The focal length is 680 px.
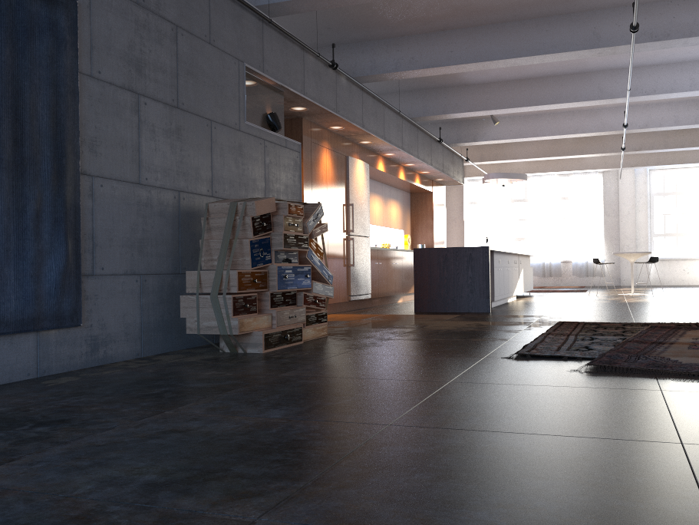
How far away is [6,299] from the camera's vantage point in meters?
4.09

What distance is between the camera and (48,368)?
4.42 meters

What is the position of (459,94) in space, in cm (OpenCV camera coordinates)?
(201, -306, 1229)

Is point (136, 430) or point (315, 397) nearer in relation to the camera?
point (136, 430)

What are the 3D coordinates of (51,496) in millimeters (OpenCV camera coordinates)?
(-861, 675, 1992)

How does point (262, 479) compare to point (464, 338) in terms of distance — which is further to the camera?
point (464, 338)

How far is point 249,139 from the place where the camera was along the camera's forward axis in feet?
22.6

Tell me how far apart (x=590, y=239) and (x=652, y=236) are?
6.43 feet

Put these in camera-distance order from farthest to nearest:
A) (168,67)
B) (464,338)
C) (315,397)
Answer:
(464,338) → (168,67) → (315,397)

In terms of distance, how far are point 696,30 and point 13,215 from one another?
26.2ft

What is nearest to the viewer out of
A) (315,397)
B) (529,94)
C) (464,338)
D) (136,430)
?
(136,430)

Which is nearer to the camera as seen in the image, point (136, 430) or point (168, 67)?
point (136, 430)

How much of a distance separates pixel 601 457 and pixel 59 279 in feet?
11.6

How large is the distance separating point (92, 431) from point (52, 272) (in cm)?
192

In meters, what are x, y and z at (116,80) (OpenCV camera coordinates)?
(-1.72, -1.34, 5.07)

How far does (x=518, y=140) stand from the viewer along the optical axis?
49.0 feet

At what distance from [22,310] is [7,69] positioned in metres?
1.44

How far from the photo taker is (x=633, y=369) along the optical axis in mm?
4123

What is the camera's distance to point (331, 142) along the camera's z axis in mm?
10106

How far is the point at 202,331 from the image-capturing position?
5306 mm

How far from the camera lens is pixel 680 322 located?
23.8 feet

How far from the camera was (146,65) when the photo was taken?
5.39m

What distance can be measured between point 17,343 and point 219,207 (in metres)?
1.95
